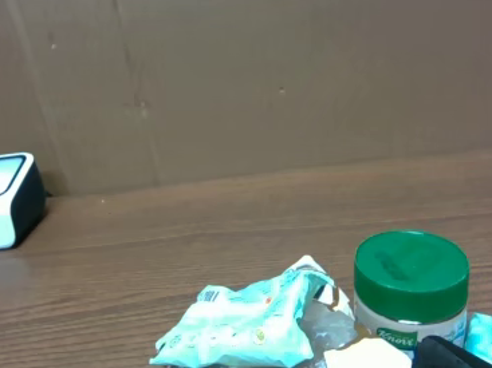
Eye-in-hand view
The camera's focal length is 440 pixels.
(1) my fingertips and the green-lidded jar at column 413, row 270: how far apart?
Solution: About 8.0 in
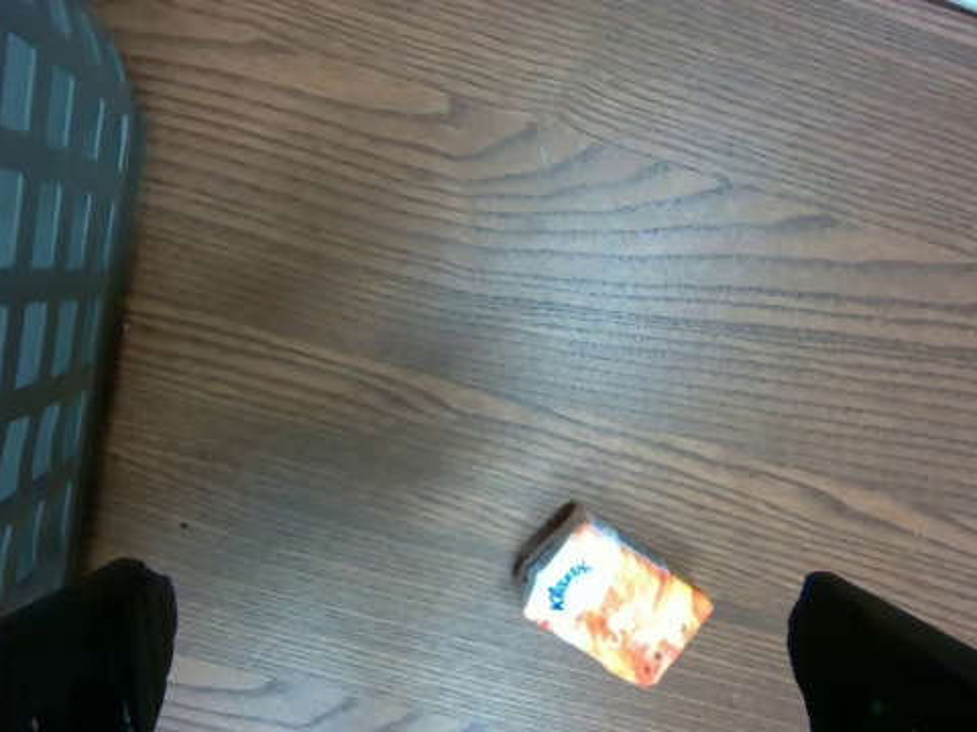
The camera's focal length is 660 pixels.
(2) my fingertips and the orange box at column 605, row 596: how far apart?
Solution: About 8.6 in
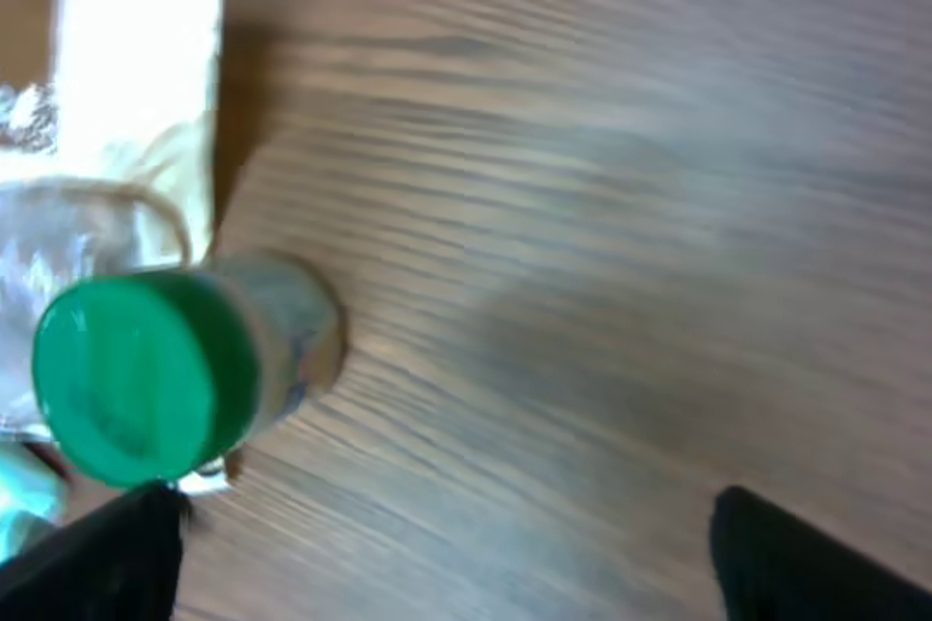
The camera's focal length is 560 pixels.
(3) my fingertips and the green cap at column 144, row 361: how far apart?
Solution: About 4.4 in
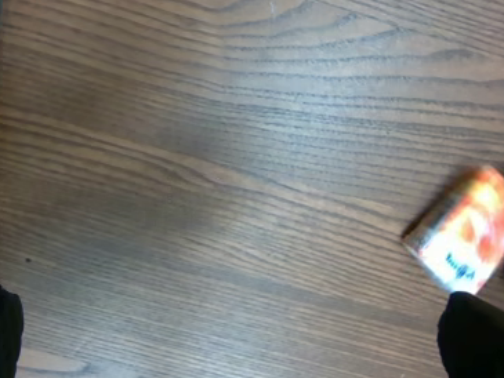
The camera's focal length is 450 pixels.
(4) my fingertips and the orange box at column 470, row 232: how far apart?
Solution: About 10.3 in
